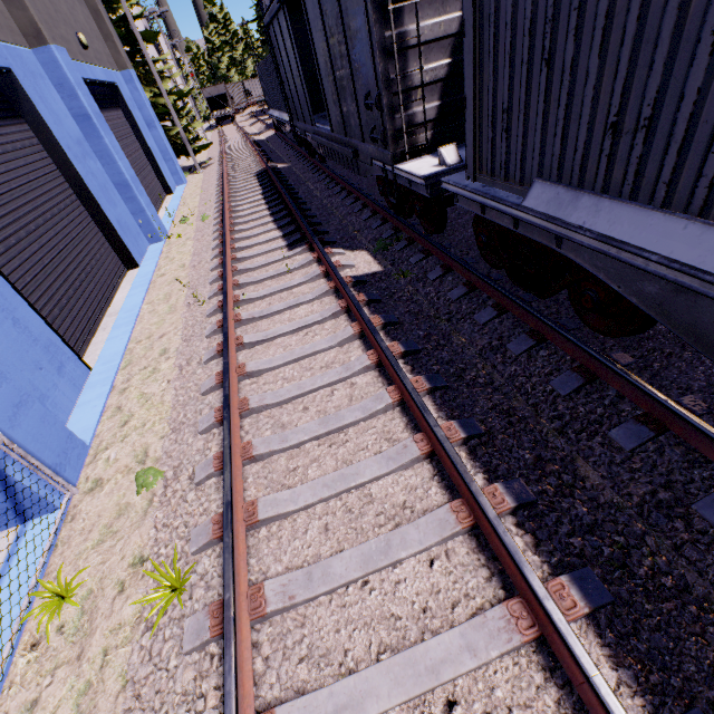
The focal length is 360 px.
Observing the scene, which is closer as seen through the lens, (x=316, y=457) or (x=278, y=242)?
(x=316, y=457)

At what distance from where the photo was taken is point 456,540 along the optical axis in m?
2.94

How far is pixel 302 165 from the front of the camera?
16.3 metres

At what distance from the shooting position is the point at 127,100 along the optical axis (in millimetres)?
15906

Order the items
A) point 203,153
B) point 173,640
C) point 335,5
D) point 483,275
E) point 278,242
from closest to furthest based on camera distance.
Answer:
point 173,640, point 483,275, point 335,5, point 278,242, point 203,153

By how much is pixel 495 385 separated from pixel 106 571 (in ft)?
14.8

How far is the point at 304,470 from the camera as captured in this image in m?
3.79

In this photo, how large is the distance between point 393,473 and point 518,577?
4.38ft

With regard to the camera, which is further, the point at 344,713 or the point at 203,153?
the point at 203,153

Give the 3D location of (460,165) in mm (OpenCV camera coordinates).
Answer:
(1637, -3036, 5664)

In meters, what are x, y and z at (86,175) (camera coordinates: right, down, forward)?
(-6.89, -4.61, 9.09)

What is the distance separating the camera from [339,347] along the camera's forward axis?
5285 millimetres

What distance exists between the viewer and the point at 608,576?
257cm

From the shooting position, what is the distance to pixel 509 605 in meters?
2.42

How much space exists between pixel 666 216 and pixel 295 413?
3990 millimetres

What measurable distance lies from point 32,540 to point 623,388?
21.1 feet

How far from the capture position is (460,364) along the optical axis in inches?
180

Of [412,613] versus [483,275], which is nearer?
[412,613]

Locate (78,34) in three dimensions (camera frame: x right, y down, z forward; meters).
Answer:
(-9.61, -11.15, 12.32)

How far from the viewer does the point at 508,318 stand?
4.93 m

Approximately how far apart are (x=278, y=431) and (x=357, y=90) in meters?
6.64

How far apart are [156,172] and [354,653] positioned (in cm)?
2079

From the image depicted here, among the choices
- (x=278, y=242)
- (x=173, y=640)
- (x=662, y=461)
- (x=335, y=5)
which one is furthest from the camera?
(x=278, y=242)
